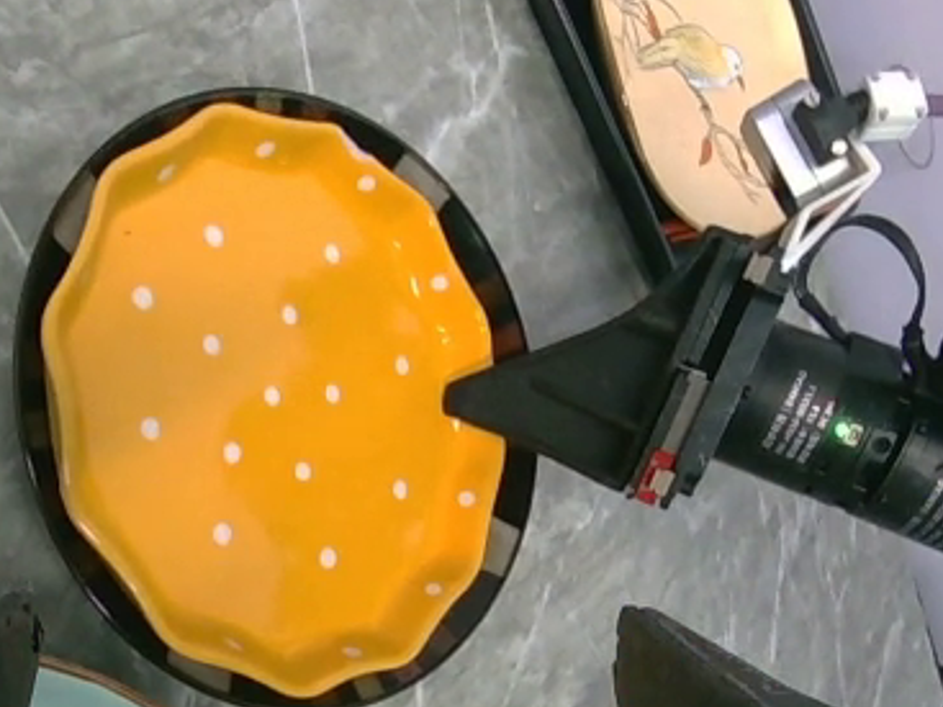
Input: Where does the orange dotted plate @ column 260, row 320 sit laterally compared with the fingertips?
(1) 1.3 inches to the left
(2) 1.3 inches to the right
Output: (1) 1.3 inches to the left
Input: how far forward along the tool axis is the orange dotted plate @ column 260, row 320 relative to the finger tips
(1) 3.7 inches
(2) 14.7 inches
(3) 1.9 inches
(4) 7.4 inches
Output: (4) 7.4 inches
